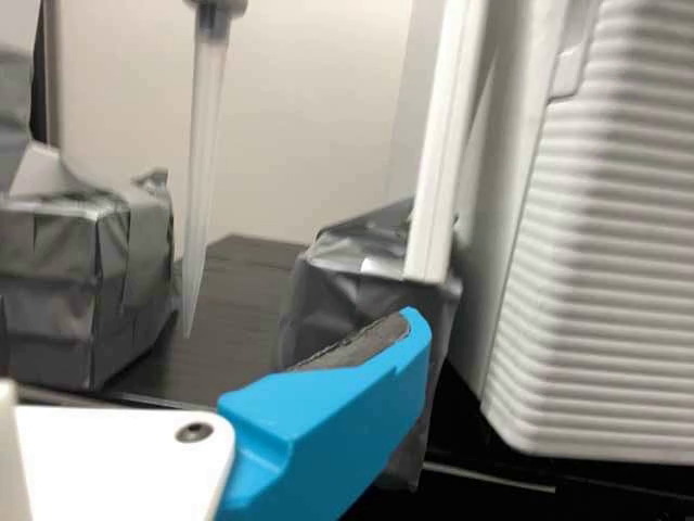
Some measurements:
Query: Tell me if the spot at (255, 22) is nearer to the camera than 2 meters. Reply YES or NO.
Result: YES
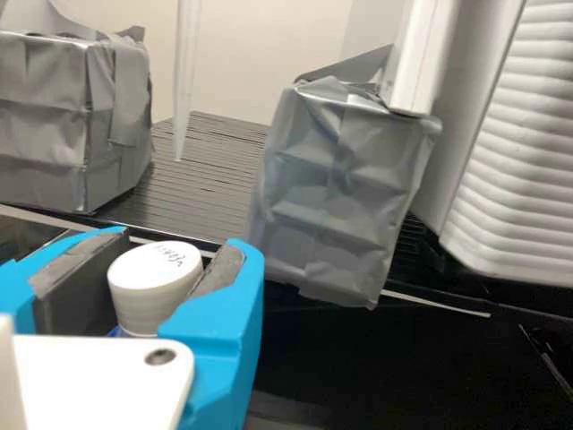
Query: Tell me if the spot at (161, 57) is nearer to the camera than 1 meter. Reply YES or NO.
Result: YES
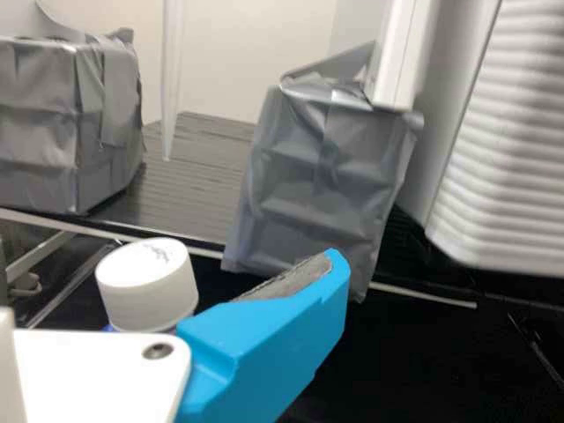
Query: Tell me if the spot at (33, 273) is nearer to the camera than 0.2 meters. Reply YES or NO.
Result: NO
